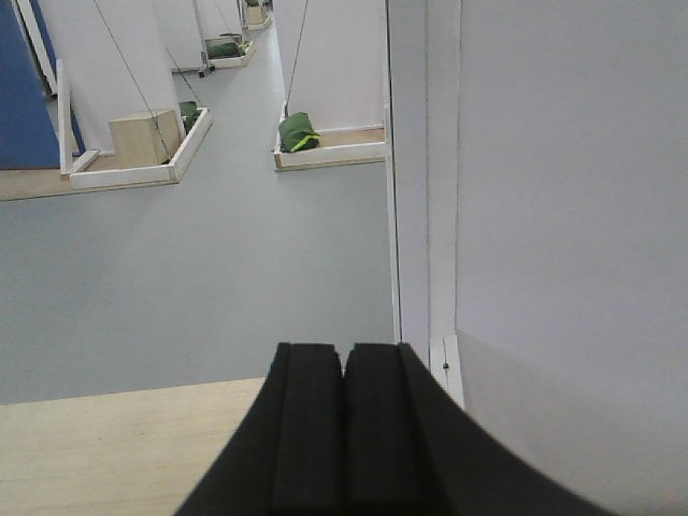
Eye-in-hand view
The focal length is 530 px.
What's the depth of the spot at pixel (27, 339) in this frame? approx. 1.791 m
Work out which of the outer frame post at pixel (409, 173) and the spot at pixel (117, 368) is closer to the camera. the outer frame post at pixel (409, 173)
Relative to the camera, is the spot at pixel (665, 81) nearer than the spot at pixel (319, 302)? yes
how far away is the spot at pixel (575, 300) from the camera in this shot approx. 0.615 m
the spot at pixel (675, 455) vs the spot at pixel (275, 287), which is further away the spot at pixel (275, 287)
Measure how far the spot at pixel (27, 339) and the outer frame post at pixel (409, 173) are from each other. approx. 1.743 m
